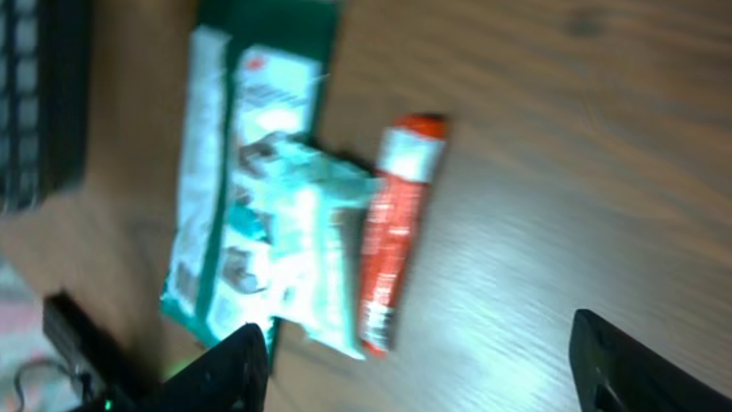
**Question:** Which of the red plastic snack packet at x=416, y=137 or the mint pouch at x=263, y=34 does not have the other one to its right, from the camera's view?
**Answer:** the red plastic snack packet

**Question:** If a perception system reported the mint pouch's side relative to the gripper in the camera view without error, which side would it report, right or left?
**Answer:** left

